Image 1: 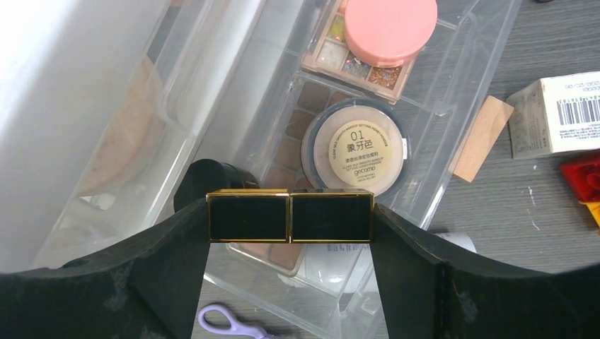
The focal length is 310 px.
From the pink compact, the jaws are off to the left as seen in the photo.
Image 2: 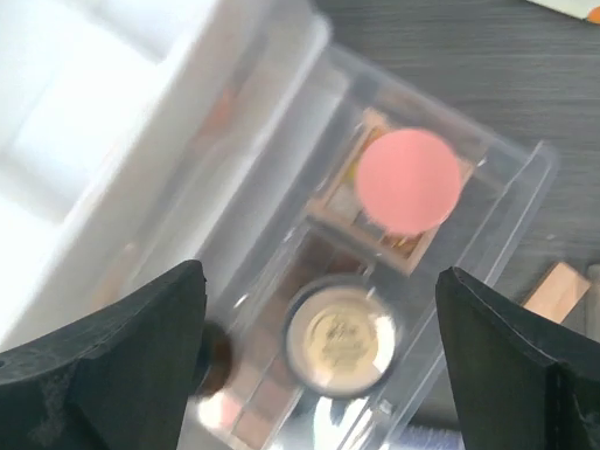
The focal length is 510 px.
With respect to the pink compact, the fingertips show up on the left side of the frame.
